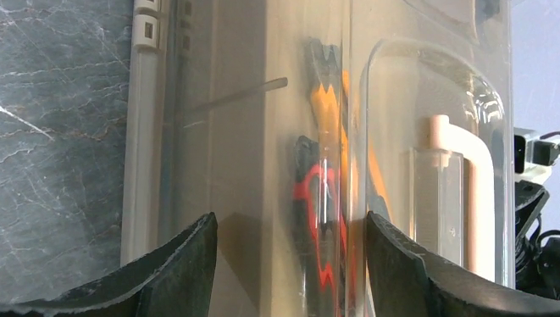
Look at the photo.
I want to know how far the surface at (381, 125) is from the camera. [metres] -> 0.171 m.
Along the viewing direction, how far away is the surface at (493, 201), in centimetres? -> 20.9 cm.
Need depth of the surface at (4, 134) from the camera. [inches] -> 9.7 in.
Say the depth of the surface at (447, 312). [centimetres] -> 6.7 cm.
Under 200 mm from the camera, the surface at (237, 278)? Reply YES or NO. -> YES.
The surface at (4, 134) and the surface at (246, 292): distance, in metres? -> 0.206 m.
